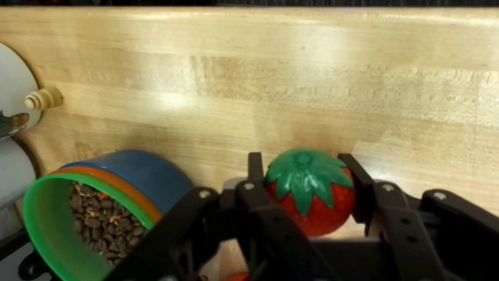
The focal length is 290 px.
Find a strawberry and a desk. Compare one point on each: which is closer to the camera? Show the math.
Strawberry: at (310, 194), depth ≈ 12.8 cm
Desk: at (241, 78), depth ≈ 17.6 cm
Compare the depths: 12.8 < 17.6
Answer: strawberry
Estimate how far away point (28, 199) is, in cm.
19.1
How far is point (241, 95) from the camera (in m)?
0.180
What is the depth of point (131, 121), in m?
0.220
